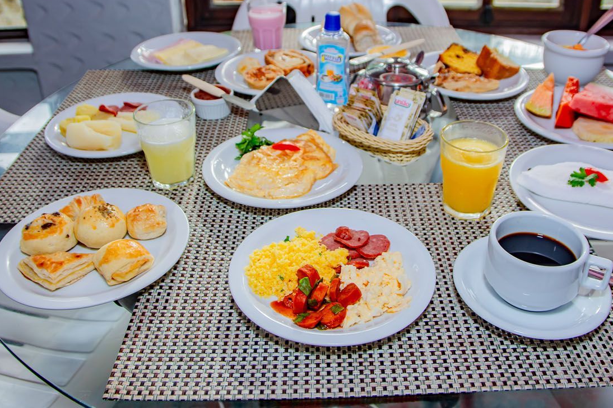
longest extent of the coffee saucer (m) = 0.132
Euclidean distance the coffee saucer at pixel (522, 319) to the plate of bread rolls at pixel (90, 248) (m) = 0.413
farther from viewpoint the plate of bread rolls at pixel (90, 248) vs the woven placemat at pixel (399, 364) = plate of bread rolls
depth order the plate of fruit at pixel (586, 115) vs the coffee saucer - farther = plate of fruit
